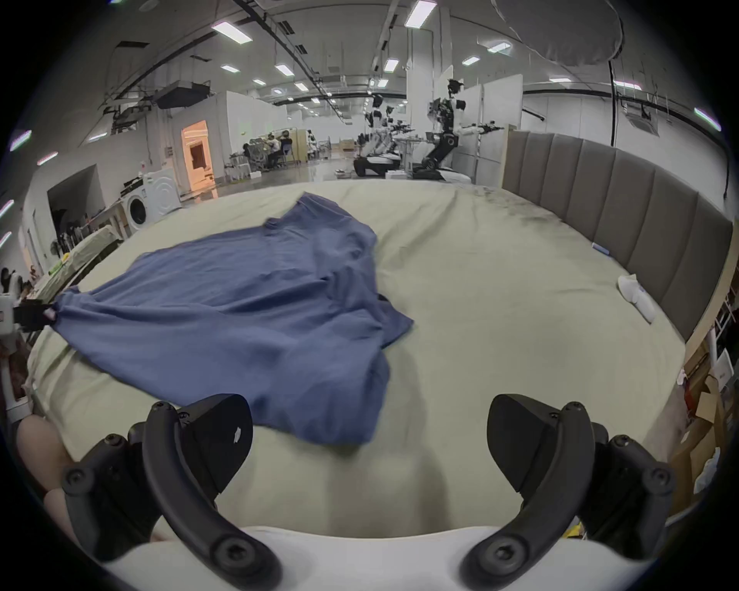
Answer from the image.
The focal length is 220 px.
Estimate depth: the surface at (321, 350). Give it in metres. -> about 0.163 metres
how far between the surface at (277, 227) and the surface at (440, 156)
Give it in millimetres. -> about 2540 millimetres
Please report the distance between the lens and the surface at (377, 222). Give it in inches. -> about 17.6 inches
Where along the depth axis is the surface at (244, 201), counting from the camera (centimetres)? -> about 70.9 centimetres
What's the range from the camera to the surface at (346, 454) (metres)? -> about 0.122 metres
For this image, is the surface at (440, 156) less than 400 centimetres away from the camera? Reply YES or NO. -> YES
